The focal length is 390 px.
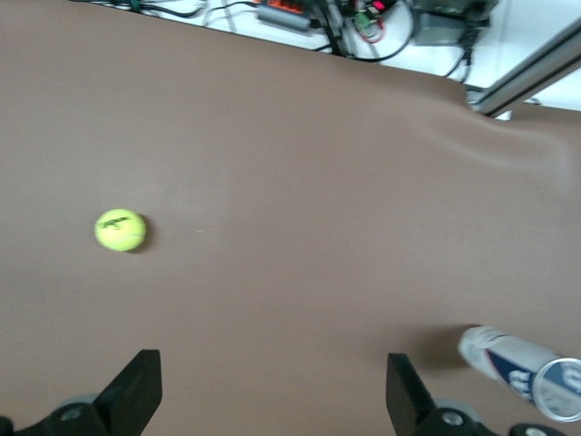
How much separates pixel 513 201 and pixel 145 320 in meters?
0.68

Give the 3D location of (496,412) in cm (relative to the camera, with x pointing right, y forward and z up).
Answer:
(36.0, 64.9, -34.1)

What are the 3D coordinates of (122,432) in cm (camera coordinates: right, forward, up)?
(-5.3, 11.9, -6.8)

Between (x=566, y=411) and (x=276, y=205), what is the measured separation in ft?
1.62

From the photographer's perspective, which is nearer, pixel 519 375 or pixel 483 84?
pixel 519 375

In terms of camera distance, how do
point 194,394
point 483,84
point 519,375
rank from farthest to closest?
point 483,84 → point 194,394 → point 519,375

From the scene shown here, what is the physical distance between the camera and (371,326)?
2.156 ft

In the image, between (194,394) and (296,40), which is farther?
(296,40)

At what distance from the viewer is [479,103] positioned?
0.67m

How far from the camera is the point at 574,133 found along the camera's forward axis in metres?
0.69

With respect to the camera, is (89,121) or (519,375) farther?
(89,121)

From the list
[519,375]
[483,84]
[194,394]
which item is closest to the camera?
[519,375]

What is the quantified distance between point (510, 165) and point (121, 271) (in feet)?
2.32

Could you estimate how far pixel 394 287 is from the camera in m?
0.66

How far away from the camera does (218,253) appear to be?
26.14 inches

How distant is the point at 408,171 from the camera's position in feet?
2.22

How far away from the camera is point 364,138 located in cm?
68.0

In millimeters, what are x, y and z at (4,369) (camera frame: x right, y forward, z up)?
(-483, 647, -256)

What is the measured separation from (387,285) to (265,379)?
264mm

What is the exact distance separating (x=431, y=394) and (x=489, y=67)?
1.946 ft

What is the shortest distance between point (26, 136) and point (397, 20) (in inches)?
27.00

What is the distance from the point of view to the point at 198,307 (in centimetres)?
65.7

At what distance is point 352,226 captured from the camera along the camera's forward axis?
2.196 feet
